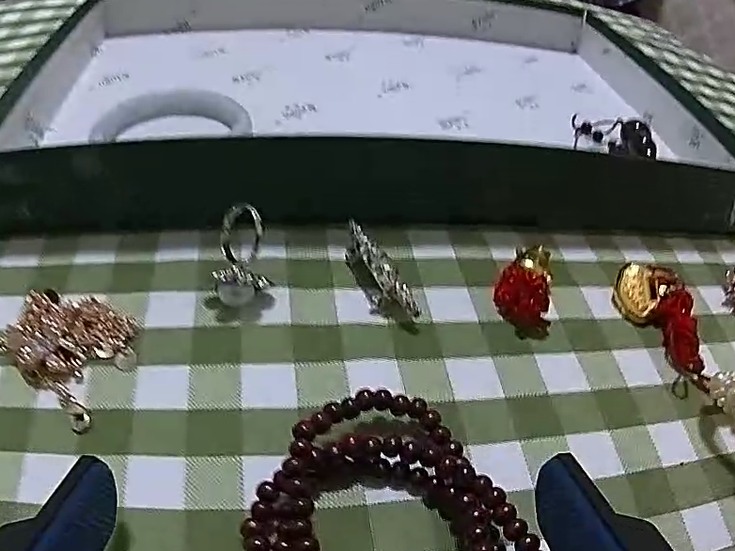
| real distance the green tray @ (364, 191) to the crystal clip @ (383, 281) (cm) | 3.5 |
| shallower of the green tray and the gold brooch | gold brooch |
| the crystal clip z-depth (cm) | 17.4 |
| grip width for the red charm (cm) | 1.8 |
